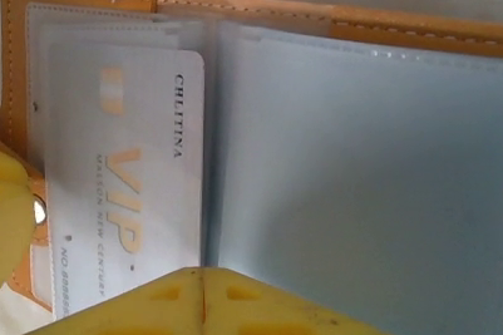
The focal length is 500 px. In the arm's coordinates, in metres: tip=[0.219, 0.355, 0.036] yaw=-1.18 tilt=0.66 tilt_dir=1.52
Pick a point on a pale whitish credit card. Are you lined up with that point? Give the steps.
Pale whitish credit card: at (123, 157)
Where the gripper would land if lowered straight down: (245, 261)
Offset right in the picture ≈ -0.034 m
Offset up in the picture ≈ 0.018 m
Picture right, in the arm's axes = (cos(yaw), sin(yaw)) = (cos(-1.18), sin(-1.18)) = (0.381, -0.925)
Picture up, in the arm's axes = (-sin(yaw), cos(yaw)) = (0.925, 0.381)
Move = offset right * picture right + offset up * picture up = -0.034 * (0.381, -0.925) + 0.018 * (0.925, 0.381) = (0.004, 0.038) m
Goal = tip + move = (0.219, 0.355) + (0.004, 0.038) = (0.223, 0.393) m
Distance to move = sqrt(0.004^2 + 0.038^2) = 0.038 m
Lined up (within 0.02 m)? 0.038 >= 0.02, so no
